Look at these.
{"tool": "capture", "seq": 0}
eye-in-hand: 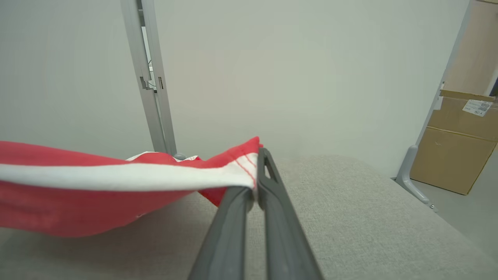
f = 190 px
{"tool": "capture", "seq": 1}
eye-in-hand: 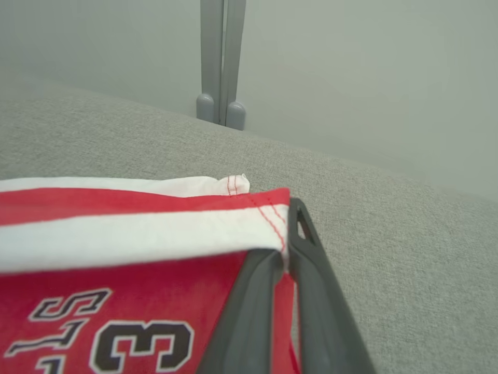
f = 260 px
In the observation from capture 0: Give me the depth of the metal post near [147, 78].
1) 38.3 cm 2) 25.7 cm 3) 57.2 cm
3
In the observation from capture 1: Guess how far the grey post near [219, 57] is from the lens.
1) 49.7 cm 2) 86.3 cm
1
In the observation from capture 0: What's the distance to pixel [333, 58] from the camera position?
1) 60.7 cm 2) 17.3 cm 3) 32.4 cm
1
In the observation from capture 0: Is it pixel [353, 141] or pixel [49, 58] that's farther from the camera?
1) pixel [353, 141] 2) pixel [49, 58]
1
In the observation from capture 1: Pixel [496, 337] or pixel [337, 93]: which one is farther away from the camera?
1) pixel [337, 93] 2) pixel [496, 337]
1
